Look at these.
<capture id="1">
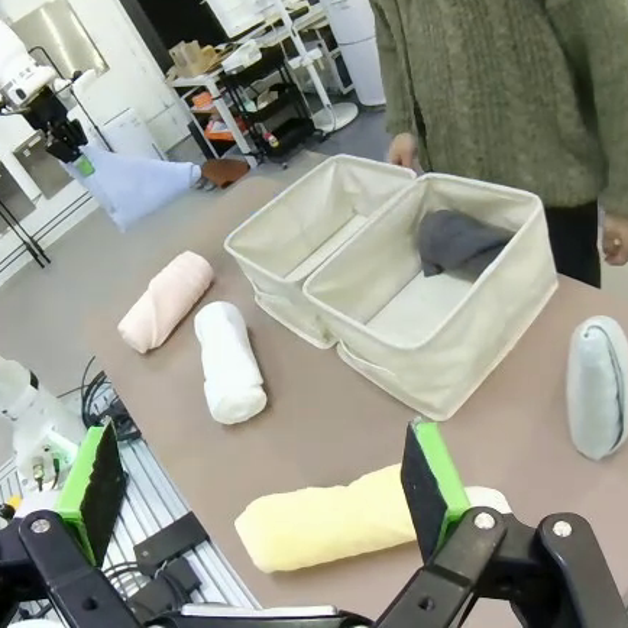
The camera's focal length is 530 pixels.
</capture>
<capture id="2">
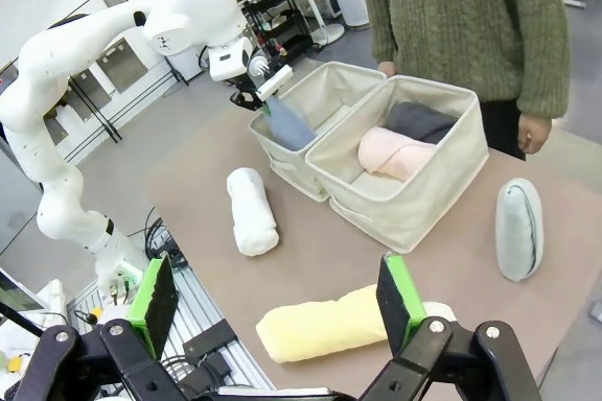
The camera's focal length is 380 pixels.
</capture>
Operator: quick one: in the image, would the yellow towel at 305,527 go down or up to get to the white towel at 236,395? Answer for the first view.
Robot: up
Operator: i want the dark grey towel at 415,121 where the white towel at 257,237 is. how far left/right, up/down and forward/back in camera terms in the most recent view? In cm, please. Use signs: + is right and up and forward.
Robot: -30.7, -22.3, 1.6
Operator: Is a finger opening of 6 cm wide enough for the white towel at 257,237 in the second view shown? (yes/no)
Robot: no
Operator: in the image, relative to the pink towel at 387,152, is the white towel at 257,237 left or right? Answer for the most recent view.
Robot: left
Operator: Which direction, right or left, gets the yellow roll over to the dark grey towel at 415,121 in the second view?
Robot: right
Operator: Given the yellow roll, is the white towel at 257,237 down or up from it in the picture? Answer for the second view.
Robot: up
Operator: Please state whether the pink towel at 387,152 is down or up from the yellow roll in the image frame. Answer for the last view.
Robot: up
